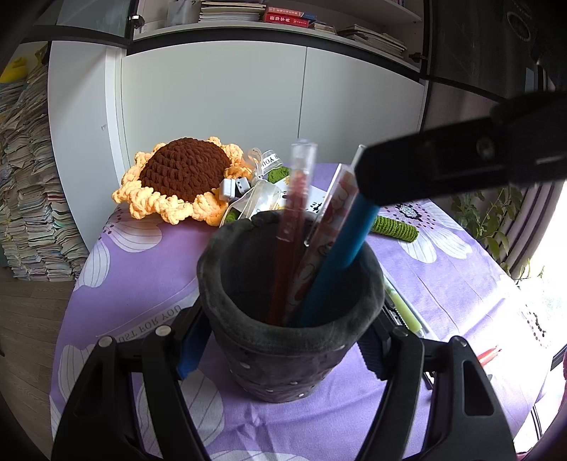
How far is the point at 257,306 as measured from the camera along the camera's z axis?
4.62 inches

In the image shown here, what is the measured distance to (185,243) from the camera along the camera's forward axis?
0.731ft

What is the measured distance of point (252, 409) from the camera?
0.10 meters

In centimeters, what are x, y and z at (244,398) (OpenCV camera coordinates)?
(-2.6, 10.6, 10.7)

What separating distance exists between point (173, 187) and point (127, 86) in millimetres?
464

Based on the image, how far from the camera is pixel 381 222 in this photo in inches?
9.99

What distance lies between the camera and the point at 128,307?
5.77 inches

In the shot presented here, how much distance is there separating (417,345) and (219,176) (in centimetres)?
26.3

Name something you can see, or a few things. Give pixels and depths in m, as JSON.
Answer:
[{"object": "red pen", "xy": [294, 220], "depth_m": 0.094}, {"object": "dark pen holder", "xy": [291, 319], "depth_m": 0.093}, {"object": "patterned pen", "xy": [328, 231], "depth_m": 0.081}, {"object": "purple flowered tablecloth", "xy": [142, 270], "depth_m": 0.183}, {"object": "pale green pen", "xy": [405, 311], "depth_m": 0.159}, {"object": "blue pen", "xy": [340, 255], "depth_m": 0.076}]

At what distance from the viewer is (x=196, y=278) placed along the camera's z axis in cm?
18.6

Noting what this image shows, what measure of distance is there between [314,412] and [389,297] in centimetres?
11.8

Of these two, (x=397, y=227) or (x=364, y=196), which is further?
(x=397, y=227)

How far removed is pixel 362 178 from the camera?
2.27 inches

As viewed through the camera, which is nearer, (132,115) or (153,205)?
(153,205)

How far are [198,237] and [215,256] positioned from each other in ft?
0.57

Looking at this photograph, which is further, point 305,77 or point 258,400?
point 305,77

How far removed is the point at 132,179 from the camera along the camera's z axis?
23.9 cm

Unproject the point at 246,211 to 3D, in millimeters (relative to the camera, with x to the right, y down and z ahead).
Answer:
(-34, -18, 189)
